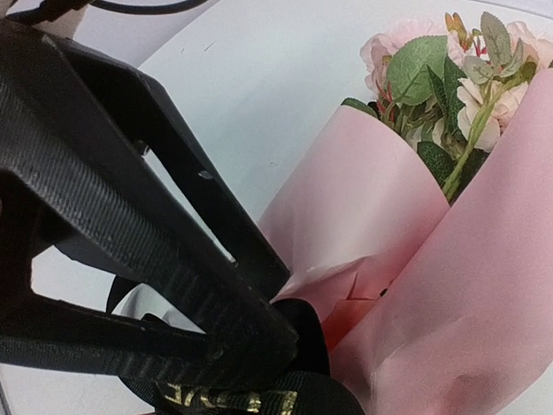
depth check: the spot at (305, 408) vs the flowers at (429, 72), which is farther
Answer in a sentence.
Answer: Comparing the spot at (305, 408) with the flowers at (429, 72), the object at greater depth is the flowers at (429, 72).
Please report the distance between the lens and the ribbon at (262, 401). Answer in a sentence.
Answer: Along the camera's viewing axis, the ribbon at (262, 401) is 0.063 metres out.
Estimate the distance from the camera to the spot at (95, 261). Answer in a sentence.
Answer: The camera sees the spot at (95, 261) at a depth of 0.096 metres.
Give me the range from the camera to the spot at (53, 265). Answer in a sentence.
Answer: Along the camera's viewing axis, the spot at (53, 265) is 0.287 metres out.
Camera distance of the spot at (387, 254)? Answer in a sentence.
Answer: Judging by eye, the spot at (387, 254) is 0.090 metres from the camera.
